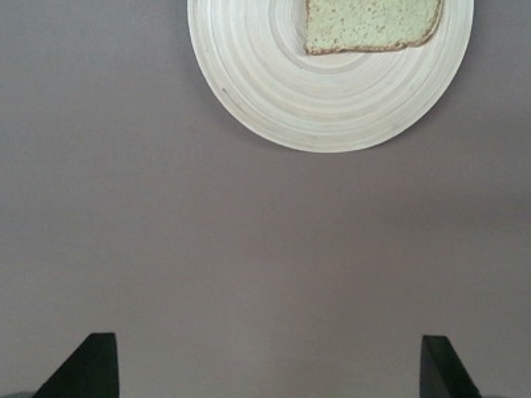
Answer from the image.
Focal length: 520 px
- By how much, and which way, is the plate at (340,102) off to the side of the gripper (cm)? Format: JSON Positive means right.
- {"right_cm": 5.4}
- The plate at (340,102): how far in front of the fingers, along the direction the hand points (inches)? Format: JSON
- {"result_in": 17.0}
